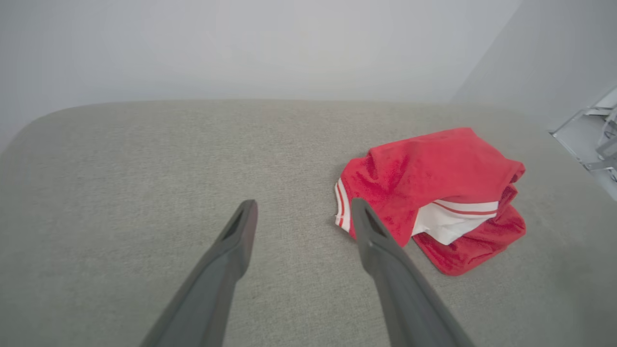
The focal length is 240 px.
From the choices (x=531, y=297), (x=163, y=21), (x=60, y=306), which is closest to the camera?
(x=60, y=306)

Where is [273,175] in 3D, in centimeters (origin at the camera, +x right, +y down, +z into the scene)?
(-4.5, 1.3, 31.9)

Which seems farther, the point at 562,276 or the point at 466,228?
the point at 562,276

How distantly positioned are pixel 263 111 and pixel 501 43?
2.555 ft

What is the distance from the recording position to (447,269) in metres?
0.271

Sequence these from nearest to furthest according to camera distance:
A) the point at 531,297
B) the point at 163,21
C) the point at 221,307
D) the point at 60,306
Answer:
the point at 221,307 < the point at 60,306 < the point at 531,297 < the point at 163,21

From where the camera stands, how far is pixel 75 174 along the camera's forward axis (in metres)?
0.286

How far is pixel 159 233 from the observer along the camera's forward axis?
25.0 cm

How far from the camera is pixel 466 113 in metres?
0.545

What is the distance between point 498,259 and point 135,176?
1.571ft

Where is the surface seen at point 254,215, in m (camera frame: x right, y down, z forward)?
(-0.021, 0.020, 0.094)

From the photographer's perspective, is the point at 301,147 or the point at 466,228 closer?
the point at 466,228

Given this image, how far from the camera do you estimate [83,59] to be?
420 mm

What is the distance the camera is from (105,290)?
21.0 centimetres

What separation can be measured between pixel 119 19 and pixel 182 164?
1.008ft

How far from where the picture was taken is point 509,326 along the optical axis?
0.842ft

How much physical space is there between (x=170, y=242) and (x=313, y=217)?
15.8 cm

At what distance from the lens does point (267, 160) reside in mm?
335

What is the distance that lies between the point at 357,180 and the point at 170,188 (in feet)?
0.756

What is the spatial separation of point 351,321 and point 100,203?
0.993 ft

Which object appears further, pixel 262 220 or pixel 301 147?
pixel 301 147

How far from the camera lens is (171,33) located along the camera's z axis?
0.431m

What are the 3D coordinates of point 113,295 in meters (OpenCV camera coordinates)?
(-0.178, 0.120, 0.209)
